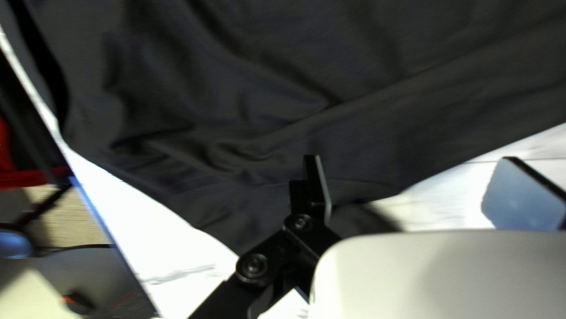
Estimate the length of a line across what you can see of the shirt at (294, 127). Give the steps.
Physical span ≈ 37.5 cm
Edges: (63, 127), (549, 127)
Apparent span = 549 − 63 = 486 px
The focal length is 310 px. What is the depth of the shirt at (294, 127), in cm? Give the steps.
Distance = focal length × physical span / apparent span = 310 × 37.5 / 486 = 23.9 cm
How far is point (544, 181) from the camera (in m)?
0.120
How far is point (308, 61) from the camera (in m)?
0.228
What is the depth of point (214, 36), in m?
0.233
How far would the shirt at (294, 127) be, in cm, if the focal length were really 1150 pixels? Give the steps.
Distance = focal length × physical span / apparent span = 1150 × 37.5 / 486 = 88.7 cm
